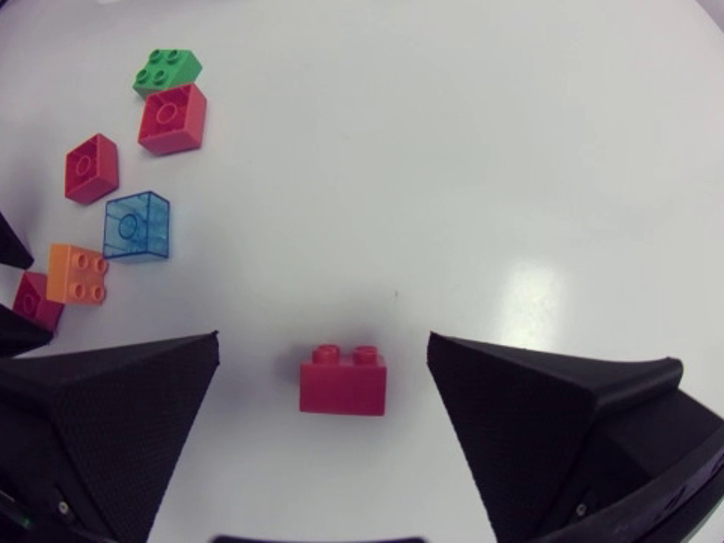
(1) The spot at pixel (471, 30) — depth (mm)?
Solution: Roughly 170 millimetres
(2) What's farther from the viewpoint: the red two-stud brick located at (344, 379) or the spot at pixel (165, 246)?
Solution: The spot at pixel (165, 246)
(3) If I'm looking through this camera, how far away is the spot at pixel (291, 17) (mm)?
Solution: Roughly 175 millimetres
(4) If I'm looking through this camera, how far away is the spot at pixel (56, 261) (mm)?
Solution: Roughly 128 millimetres
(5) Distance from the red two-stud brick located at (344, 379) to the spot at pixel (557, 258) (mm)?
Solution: Roughly 119 millimetres
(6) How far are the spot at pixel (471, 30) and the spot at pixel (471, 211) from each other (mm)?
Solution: Roughly 124 millimetres
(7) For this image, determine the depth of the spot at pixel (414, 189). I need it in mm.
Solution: Roughly 159 millimetres
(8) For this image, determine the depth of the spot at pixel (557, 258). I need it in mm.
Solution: Roughly 154 millimetres
